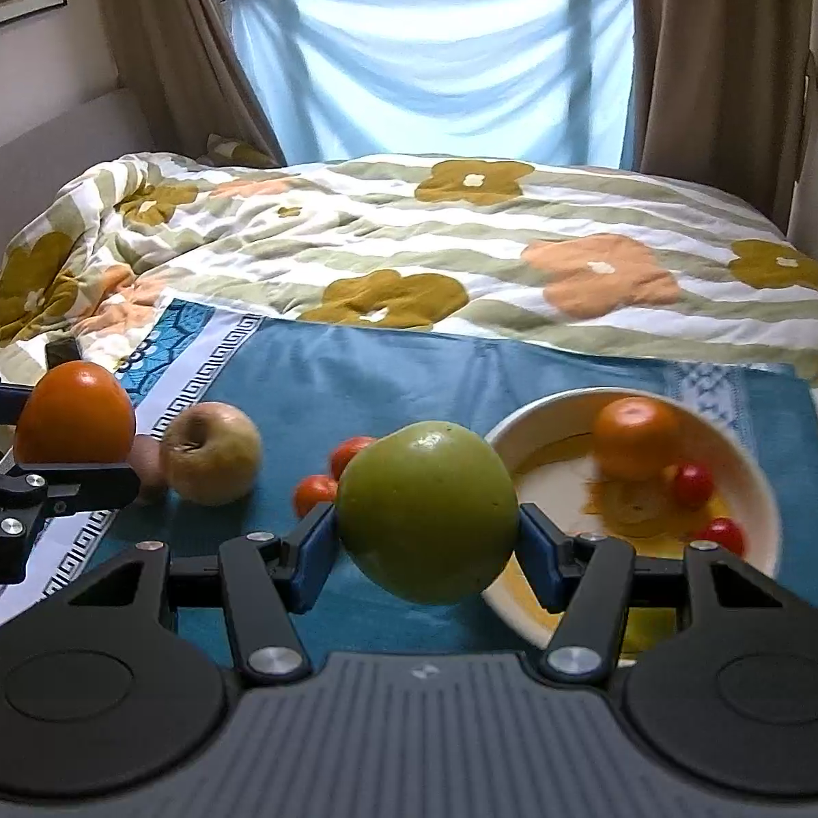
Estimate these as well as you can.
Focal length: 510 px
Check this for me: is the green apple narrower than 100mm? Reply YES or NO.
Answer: YES
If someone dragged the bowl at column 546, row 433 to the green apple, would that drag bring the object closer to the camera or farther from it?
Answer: closer
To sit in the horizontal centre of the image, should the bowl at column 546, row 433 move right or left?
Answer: left
